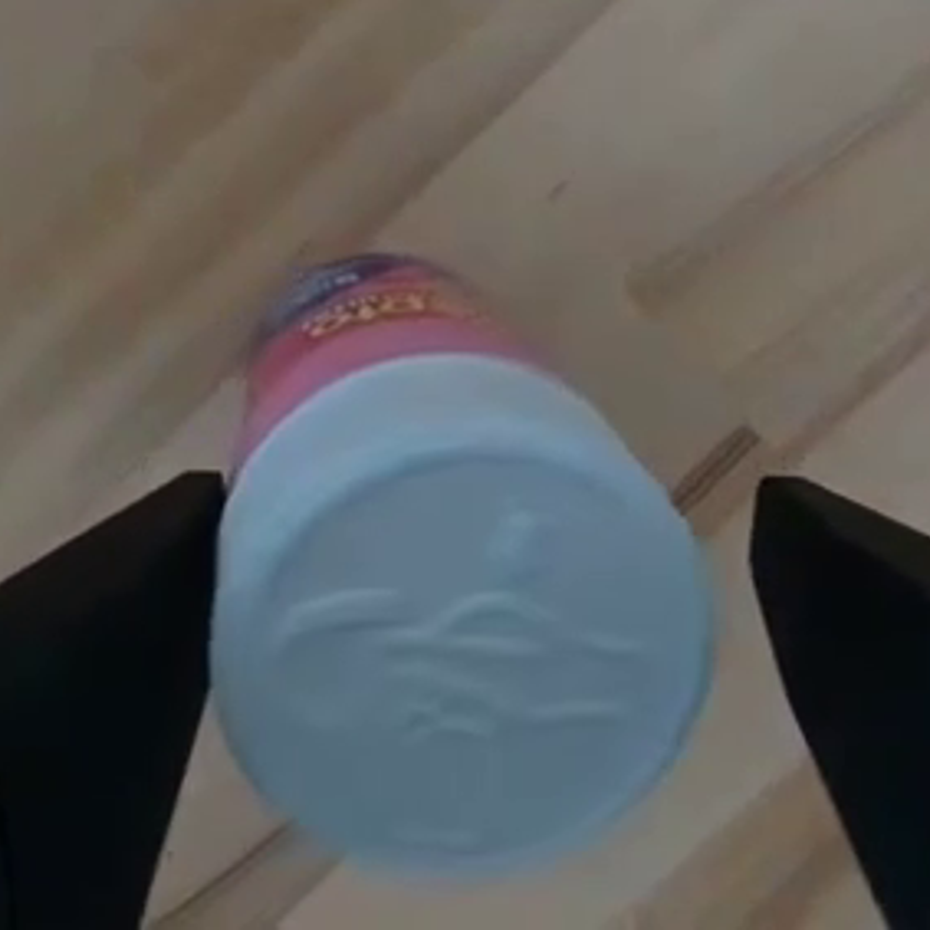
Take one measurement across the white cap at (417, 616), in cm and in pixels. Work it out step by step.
Physical span ≈ 3.5 cm
Edges: (215, 616), (708, 616)
Apparent span = 708 − 215 = 493 px
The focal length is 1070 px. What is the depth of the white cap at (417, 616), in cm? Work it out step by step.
Depth = focal length × physical span ÷ apparent span = 1070 × 3.5 ÷ 493 = 7.6 cm
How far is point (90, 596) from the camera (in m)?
0.076
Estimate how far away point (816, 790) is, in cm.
18.0
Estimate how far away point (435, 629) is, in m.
0.075
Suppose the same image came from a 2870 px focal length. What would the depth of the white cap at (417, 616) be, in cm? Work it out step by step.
Depth = focal length × physical span ÷ apparent span = 2870 × 3.5 ÷ 493 = 20.4 cm
